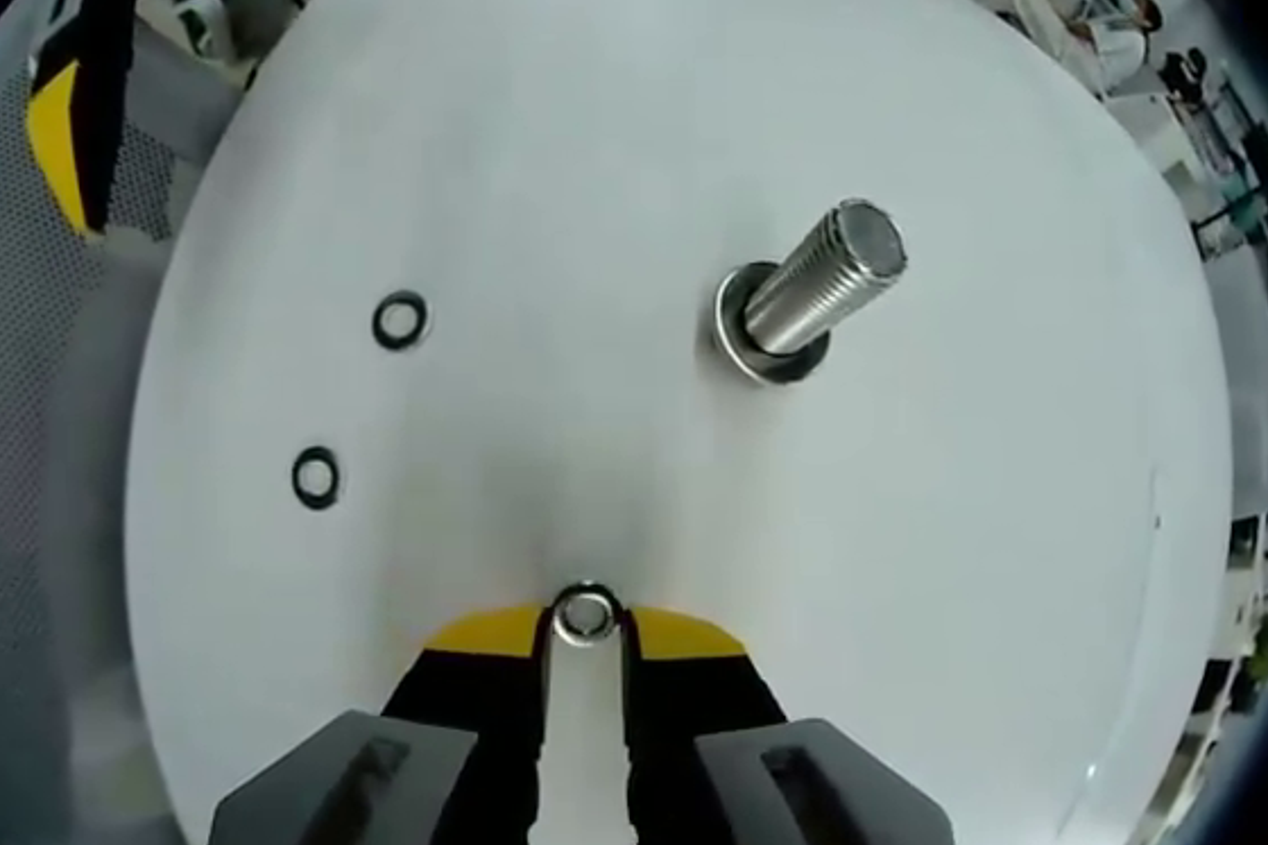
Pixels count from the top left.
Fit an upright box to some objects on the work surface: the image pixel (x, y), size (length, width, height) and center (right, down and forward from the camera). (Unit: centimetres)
- silver metal bolt: [773, 322], [3.3, 2.4, 6.6], [3.8, -2.7, 11.1] cm

